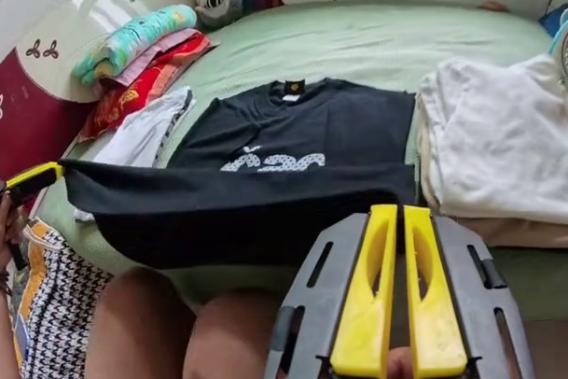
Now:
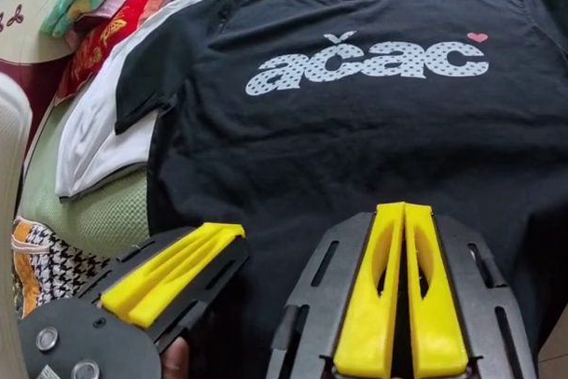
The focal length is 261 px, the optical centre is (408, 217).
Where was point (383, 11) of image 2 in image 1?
[286, 128]
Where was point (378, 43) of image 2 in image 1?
[271, 157]
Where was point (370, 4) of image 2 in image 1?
[281, 121]
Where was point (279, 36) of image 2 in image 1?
[221, 144]
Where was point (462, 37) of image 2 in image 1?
[325, 151]
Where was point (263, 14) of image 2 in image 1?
[219, 122]
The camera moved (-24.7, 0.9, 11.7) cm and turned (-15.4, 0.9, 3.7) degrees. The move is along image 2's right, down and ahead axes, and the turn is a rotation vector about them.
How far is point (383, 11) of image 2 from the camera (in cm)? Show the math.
In image 1: (286, 128)
Lens distortion: too large to triangulate
Estimated depth: about 32.2 cm
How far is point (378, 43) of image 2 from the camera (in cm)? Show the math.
In image 1: (271, 157)
Lens distortion: too large to triangulate
Estimated depth: about 29.7 cm
